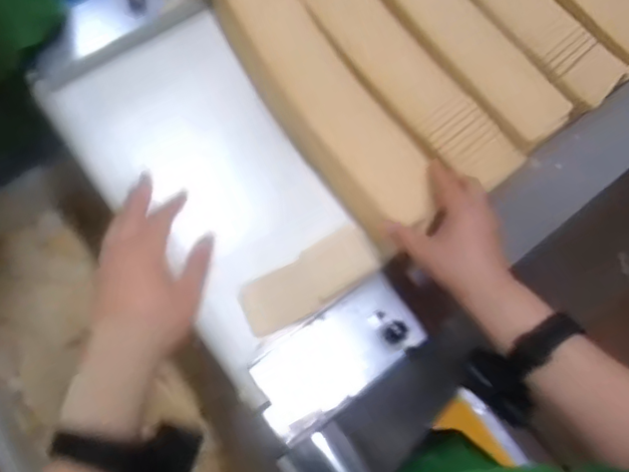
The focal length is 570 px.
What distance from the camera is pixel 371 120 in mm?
594

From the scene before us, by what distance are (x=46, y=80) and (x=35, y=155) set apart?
0.338 meters

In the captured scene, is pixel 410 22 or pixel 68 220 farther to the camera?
pixel 68 220

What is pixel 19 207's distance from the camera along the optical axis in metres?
0.914

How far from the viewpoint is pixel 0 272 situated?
0.909 m

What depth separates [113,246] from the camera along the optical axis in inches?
16.58

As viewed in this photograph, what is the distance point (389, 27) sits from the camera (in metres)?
0.635

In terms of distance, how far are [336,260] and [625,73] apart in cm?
40.1

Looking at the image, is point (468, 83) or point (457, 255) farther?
point (468, 83)

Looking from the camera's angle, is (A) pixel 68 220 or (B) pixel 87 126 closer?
(B) pixel 87 126

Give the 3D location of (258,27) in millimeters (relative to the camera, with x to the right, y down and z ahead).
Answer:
(-62, -225, 609)

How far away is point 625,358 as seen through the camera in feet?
5.729

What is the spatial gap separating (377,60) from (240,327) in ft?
1.045

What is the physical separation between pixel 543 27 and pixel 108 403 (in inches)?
24.24

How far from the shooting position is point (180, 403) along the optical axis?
32.50 inches

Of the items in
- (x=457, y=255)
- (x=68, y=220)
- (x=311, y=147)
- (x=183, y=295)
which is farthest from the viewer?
(x=68, y=220)

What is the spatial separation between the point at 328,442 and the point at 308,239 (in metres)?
0.201

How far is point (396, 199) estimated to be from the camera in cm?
57.3

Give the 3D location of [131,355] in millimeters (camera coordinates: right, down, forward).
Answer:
(-126, 81, 380)

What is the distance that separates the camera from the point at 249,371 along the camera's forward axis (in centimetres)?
55.6

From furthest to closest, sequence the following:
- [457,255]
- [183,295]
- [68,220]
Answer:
[68,220]
[457,255]
[183,295]

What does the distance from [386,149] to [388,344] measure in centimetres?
19.7

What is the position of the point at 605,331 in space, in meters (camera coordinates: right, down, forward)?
(0.857, 0.284, 1.770)
